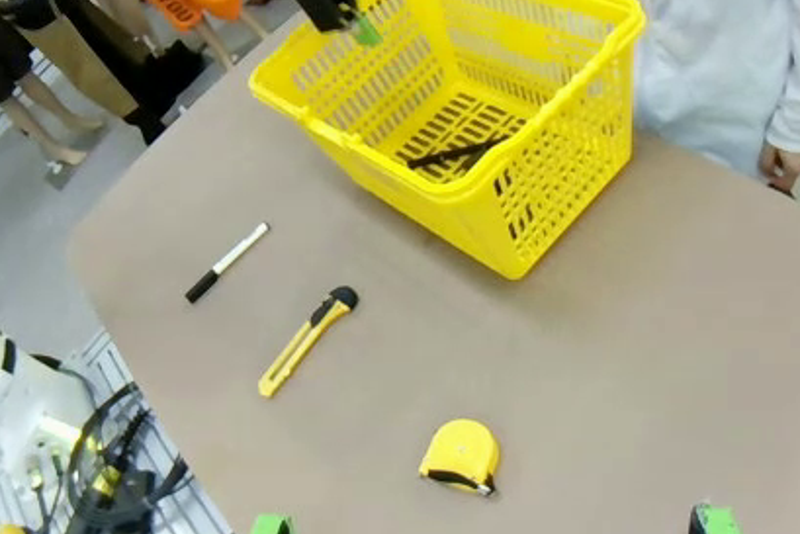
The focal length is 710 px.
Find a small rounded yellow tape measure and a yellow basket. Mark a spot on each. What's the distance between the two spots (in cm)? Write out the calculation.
Small rounded yellow tape measure: pixel (462, 456), depth ≈ 58.7 cm
Yellow basket: pixel (505, 59), depth ≈ 76.7 cm
Offset in the image plane ≈ 40.3 cm
Depth offset = 76.7 - 58.7 = 18.0 cm
Distance = √(offset in the image plane² + depth offset²) = √(40.3² + 18.0²) = 44.1 cm
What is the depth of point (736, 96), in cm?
73.2
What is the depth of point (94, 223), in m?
0.991
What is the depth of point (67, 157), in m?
2.777
